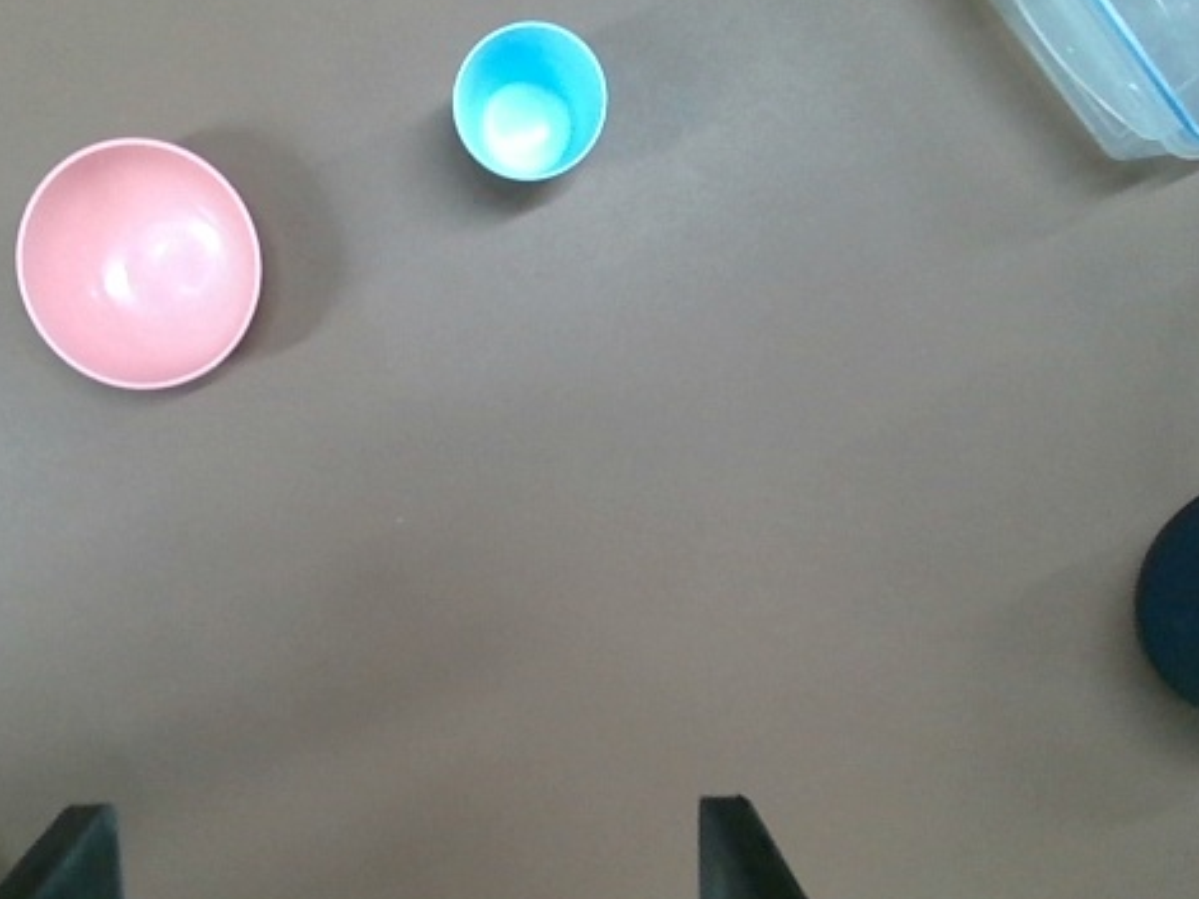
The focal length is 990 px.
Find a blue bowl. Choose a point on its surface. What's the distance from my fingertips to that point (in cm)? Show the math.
Where the fingertips would meet: pixel (414, 811), depth ≈ 16.4 cm
Blue bowl: pixel (533, 92), depth ≈ 56.1 cm
Ahead = object depth − fingertip depth = 56.1 − 16.4 = 39.7 cm
Right of the fingertips ≈ 4.1 cm
Down from the fingertips ≈ -26.5 cm
Straight-line distance = √(ahead² + right² + down²) = √(39.7² + 4.1² + (-26.5)²) = 47.9 cm
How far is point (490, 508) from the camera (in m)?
0.60
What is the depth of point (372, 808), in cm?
63.8
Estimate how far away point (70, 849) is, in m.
0.13
